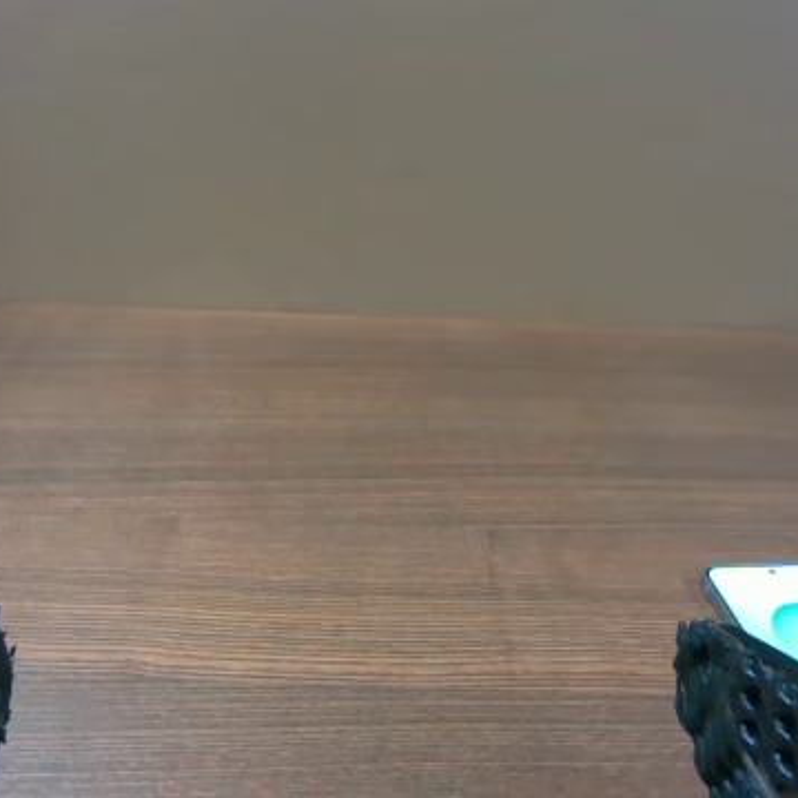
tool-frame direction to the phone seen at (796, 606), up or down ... Down
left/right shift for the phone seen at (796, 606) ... Right 20.7 cm
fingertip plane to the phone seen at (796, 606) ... 18.9 cm
